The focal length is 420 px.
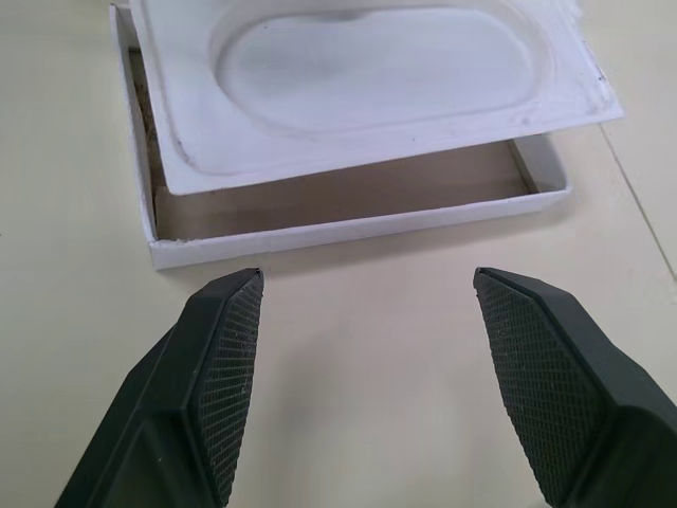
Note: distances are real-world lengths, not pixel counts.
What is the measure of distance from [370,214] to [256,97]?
0.06m

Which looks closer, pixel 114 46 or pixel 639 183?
pixel 114 46

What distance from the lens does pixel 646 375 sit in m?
0.06

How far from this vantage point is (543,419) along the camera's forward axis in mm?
70

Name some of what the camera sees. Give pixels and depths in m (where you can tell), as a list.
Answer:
- thin white insert [370, 74]
- white box [349, 227]: 0.154 m

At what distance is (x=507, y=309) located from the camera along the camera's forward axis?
0.279 ft

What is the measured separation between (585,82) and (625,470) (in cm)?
16.9

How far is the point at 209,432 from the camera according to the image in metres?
0.06

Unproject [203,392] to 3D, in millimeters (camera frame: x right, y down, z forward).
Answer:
(-19, 20, 61)

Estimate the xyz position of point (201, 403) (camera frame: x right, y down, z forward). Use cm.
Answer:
(-1.9, 2.2, 6.0)

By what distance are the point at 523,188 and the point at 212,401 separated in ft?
0.62

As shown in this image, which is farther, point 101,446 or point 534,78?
point 534,78

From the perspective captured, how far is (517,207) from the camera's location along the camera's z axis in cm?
19.0

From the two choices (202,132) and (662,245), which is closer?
(202,132)

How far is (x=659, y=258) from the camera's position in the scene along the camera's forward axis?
22.3 cm

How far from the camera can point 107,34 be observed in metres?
0.16

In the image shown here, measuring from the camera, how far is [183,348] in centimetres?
6.5

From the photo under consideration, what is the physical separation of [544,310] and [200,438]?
60 millimetres
